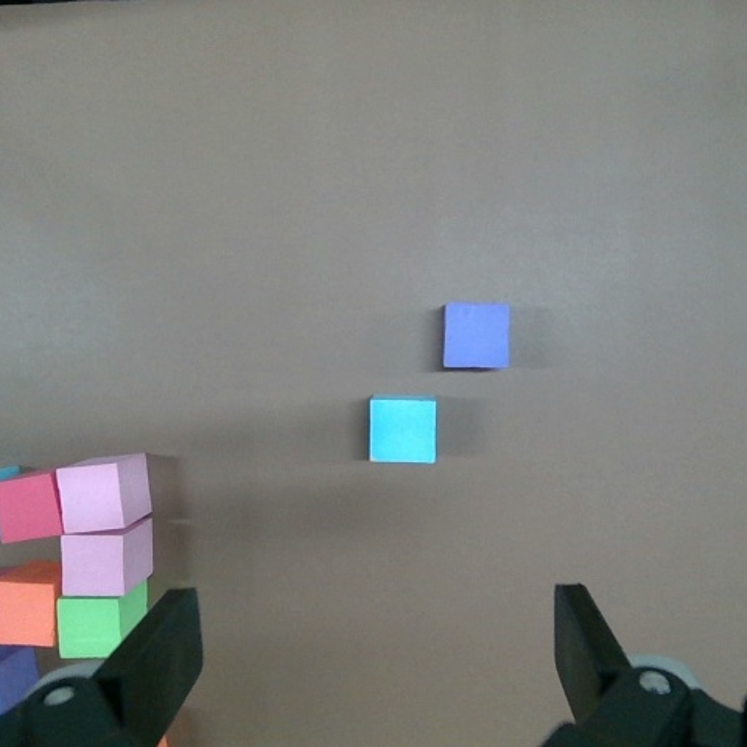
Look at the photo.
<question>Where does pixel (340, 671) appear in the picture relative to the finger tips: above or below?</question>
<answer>Below.</answer>
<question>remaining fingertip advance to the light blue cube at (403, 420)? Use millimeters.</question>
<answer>395 millimeters.</answer>
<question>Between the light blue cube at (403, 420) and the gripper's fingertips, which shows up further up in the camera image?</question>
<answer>The light blue cube at (403, 420).</answer>
